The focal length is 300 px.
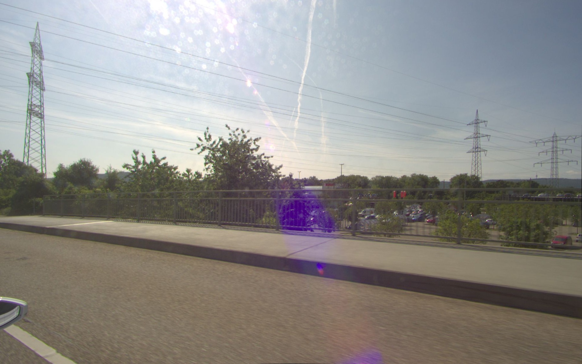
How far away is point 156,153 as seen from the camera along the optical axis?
2038cm

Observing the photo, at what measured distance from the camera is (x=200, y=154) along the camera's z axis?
22.9m

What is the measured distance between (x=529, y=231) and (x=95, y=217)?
32374 mm

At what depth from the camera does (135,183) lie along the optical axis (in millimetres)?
20956

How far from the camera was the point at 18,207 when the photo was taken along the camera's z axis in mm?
20771

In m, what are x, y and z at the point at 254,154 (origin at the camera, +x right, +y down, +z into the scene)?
(-2.85, -2.44, 23.16)

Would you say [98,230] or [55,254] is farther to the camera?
[98,230]

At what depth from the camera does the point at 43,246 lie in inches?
332

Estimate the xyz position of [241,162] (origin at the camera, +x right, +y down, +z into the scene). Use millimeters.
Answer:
(-3059, -1473, 18249)

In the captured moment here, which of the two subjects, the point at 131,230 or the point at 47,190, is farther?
the point at 47,190

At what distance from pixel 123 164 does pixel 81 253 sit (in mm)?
16124

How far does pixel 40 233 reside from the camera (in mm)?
11212

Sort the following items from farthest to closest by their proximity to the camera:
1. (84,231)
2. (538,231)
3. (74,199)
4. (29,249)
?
(538,231), (74,199), (84,231), (29,249)

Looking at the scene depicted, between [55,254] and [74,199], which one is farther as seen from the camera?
[74,199]

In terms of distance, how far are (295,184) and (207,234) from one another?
42.5ft

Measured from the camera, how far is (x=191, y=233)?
351 inches

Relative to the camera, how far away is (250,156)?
2156cm

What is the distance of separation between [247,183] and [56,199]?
14521mm

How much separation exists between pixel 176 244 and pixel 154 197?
9.43m

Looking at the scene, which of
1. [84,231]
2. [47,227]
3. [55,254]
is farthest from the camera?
[47,227]

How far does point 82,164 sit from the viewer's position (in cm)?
2264

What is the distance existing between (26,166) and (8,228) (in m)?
44.9

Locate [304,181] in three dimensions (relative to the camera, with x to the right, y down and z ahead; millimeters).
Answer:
(953, -415, 21906)
